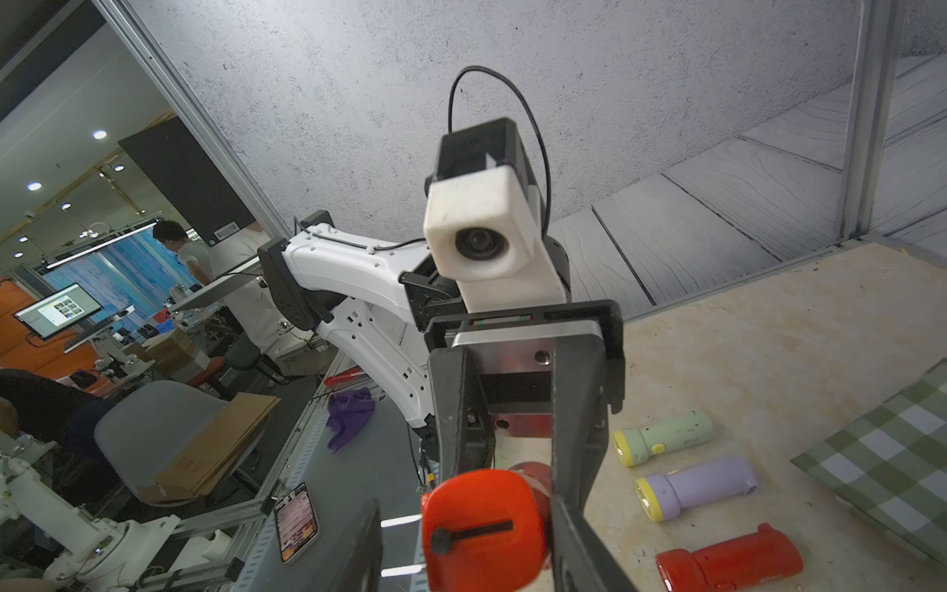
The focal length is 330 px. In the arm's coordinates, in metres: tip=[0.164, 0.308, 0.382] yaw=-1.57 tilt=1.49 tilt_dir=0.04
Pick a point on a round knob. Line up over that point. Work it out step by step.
Round knob: pixel (442, 541)
Where the gripper would land: (469, 504)
Error right in the picture ≈ -0.010 m
Error up in the picture ≈ -0.007 m
Picture right, in the arm's axes = (cos(yaw), sin(yaw)) = (cos(-1.57), sin(-1.57)) = (0.001, -1.000)
Picture up, in the arm's axes = (-sin(yaw), cos(yaw)) = (1.000, 0.001)
Move = error right × picture right + error up × picture up = -0.010 × (0.001, -1.000) + (-0.007) × (1.000, 0.001) = (-0.007, 0.010) m
New position = tip + move = (0.164, 0.308) + (-0.007, 0.010) = (0.157, 0.318) m
Distance to move = √((-0.007)² + 0.010²) = 0.012 m
Already lined up (within 0.02 m)? 0.012 < 0.02, so yes
